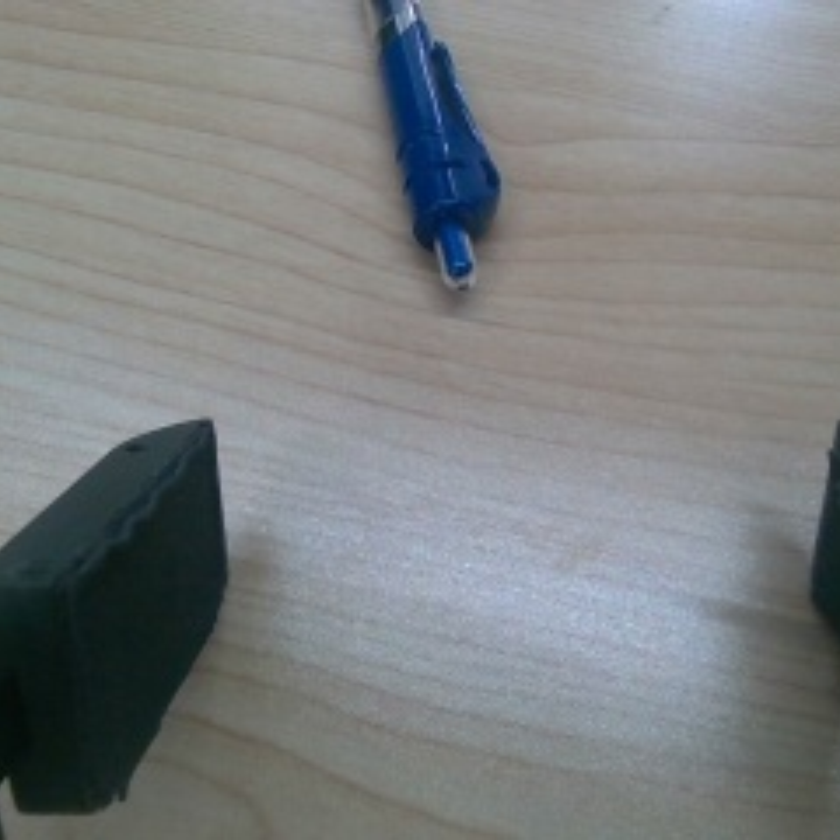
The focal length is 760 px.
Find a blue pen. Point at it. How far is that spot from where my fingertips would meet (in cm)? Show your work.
Where the fingertips would meet: pixel (513, 463), depth ≈ 11.2 cm
Blue pen: pixel (453, 180), depth ≈ 12.6 cm
Forward = object depth - fingertip depth = 12.6 - 11.2 = 1.4 cm
Right of the fingertips ≈ -0.9 cm
Down from the fingertips ≈ -4.6 cm
Straight-line distance = √(forward² + right² + down²) = √(1.4² + (-0.9)² + (-4.6)²) = 4.9 cm
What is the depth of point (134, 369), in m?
0.119
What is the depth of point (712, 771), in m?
0.093
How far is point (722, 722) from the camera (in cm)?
9.5
